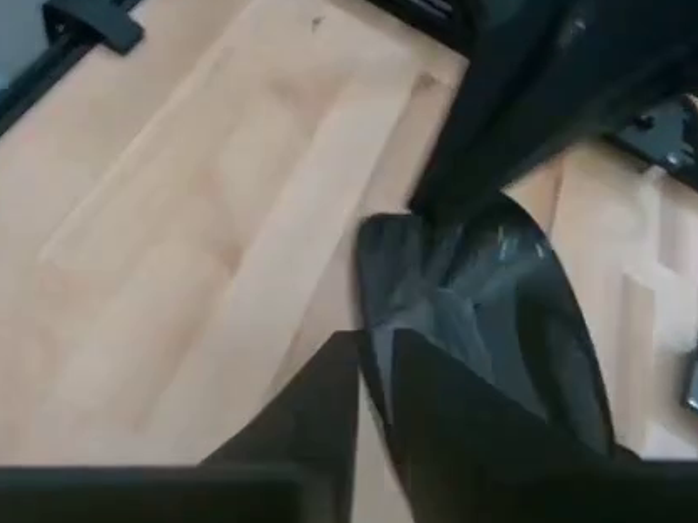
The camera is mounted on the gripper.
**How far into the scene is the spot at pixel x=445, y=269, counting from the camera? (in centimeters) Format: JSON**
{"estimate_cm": 13.3}

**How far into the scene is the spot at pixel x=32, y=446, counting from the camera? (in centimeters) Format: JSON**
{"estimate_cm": 23.3}

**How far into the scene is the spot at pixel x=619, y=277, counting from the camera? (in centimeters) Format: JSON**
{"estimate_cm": 40.6}

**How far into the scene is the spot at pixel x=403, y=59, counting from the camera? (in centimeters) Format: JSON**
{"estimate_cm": 42.8}

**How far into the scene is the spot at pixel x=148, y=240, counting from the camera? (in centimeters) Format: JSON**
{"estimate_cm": 29.3}

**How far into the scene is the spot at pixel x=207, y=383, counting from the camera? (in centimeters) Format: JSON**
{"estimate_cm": 27.1}

